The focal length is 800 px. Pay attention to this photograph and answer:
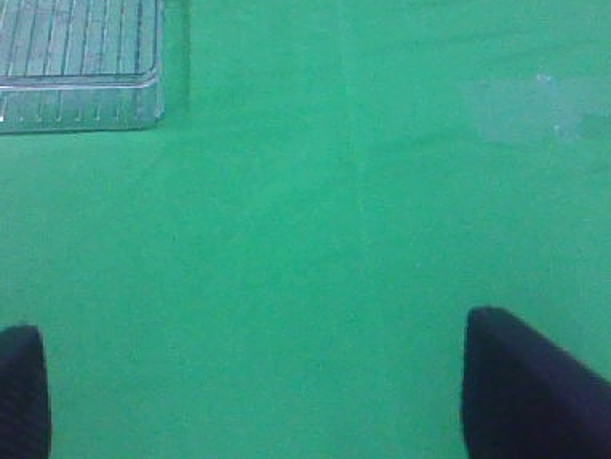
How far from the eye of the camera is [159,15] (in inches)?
17.06

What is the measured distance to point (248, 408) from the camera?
1.194 feet

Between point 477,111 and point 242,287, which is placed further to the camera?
point 477,111

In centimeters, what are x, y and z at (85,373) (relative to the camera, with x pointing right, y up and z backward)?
(-10.1, -6.6, -36.6)

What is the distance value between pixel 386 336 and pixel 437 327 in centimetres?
2.6

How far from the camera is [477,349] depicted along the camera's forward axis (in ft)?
0.38

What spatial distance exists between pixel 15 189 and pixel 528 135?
0.29 metres

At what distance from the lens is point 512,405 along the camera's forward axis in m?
0.11

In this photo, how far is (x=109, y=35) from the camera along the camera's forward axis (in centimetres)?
48.4

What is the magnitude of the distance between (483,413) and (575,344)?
297 millimetres

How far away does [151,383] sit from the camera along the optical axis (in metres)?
0.37

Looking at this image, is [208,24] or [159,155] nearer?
[159,155]

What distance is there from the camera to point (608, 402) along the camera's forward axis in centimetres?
9.4

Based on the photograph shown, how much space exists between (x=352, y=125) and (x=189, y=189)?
0.337ft

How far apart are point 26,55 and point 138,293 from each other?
18.2 centimetres

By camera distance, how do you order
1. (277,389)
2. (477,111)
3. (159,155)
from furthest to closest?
(477,111) → (159,155) → (277,389)

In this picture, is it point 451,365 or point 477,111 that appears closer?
point 451,365

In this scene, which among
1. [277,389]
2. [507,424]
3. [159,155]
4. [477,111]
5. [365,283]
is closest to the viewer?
[507,424]

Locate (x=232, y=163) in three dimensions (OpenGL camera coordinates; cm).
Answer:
(-4.0, 3.6, -43.8)

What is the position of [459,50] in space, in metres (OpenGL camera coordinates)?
(0.096, 0.112, -0.500)

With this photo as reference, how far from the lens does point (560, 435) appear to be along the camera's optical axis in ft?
0.31

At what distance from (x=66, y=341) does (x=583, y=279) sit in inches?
10.00

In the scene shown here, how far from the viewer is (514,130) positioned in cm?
46.7
